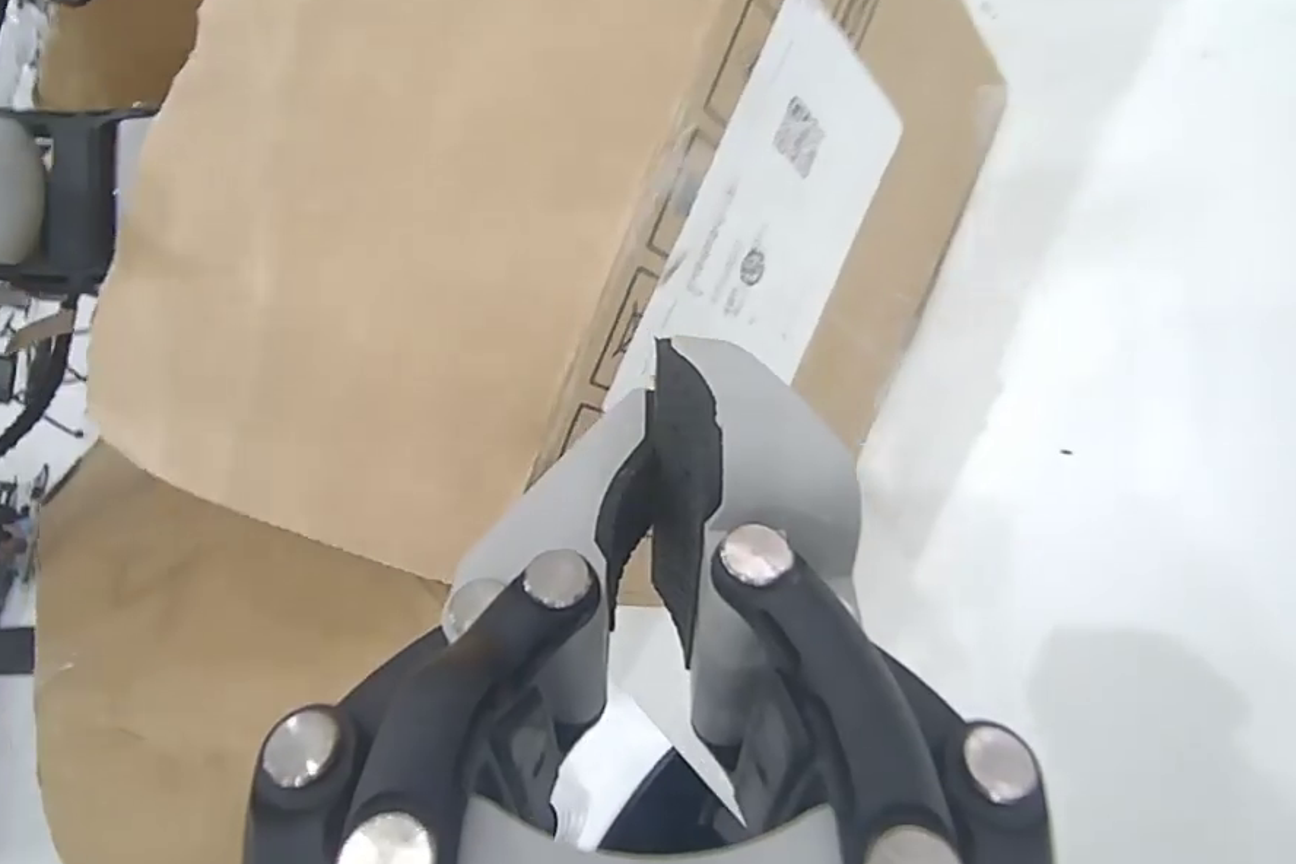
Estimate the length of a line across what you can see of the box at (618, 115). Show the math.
Real size ≈ 25.2 cm
Edges: (206, 1), (960, 211)
Apparent size = sqrt((960 - 206)^2 + (211 - 1)^2) = 783 px
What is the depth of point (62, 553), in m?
0.289
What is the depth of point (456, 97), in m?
0.161
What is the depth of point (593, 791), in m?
0.665
